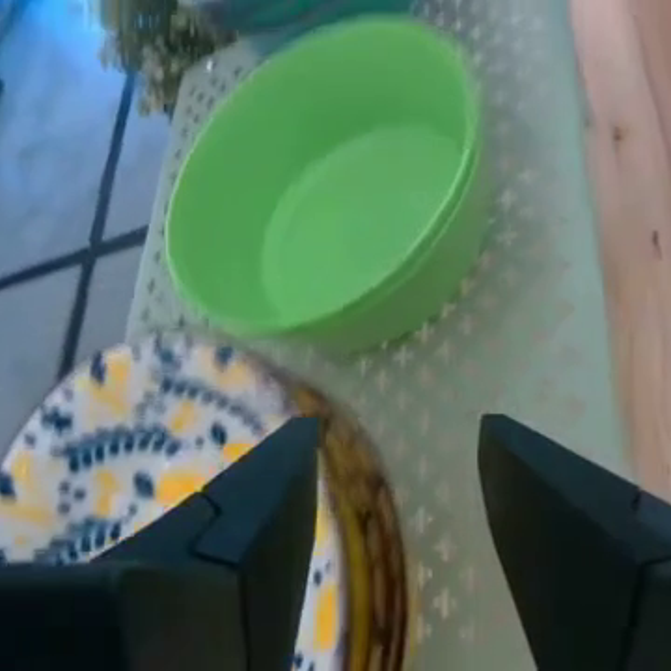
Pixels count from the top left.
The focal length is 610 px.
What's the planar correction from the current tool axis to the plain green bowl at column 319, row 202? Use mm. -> left 22, then up 25
